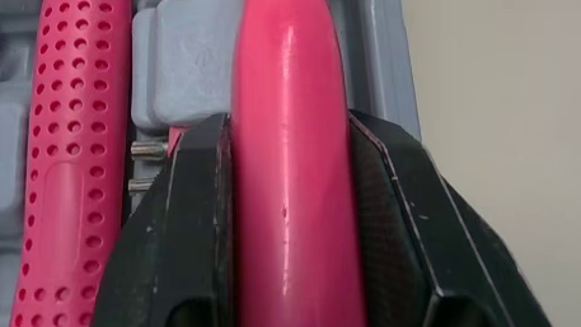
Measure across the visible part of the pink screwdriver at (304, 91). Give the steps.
Physical size ≈ 1.9 cm
Endpoints: (233, 93), (344, 90)
Size in the image = √((344 - 233)² + (93 - 90)²) = 111 px
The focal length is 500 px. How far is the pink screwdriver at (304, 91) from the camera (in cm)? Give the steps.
Depth = focal length · physical size / size in the image = 500 · 1.9 / 111 = 8.6 cm
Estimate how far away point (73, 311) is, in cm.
8.8
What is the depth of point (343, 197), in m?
0.077
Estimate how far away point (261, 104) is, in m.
0.083
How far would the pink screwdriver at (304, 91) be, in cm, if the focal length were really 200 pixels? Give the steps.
Depth = focal length · physical size / size in the image = 200 · 1.9 / 111 = 3.4 cm
